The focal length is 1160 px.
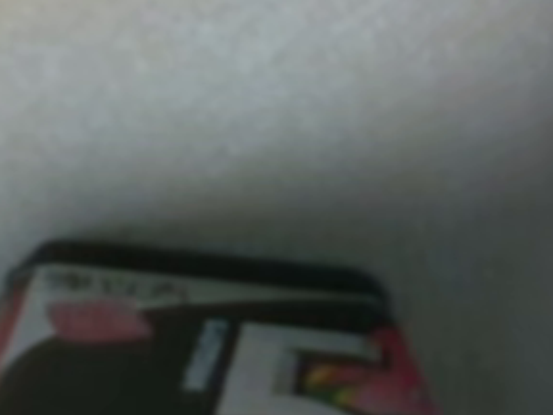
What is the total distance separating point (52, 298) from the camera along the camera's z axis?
0.11 metres

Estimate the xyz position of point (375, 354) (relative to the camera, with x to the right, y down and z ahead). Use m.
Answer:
(0.009, 0.014, 0.107)

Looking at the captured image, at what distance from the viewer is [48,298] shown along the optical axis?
0.359ft

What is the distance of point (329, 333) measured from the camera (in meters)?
0.11

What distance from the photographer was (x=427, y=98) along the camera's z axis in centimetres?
11.0

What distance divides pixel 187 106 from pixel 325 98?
13 millimetres

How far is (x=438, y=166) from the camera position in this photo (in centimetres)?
11.2

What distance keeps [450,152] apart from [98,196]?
0.03m

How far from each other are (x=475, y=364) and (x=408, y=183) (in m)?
0.02

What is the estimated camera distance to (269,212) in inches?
4.48

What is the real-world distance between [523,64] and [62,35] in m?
0.04

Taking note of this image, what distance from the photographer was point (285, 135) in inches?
4.39

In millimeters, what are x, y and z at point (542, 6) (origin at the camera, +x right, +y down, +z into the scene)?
(24, -18, 109)

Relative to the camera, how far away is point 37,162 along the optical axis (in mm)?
112

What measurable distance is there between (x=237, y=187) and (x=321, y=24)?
0.02 meters

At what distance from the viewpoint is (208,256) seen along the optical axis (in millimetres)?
115

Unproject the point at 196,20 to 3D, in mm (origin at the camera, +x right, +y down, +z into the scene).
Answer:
(-7, -17, 108)
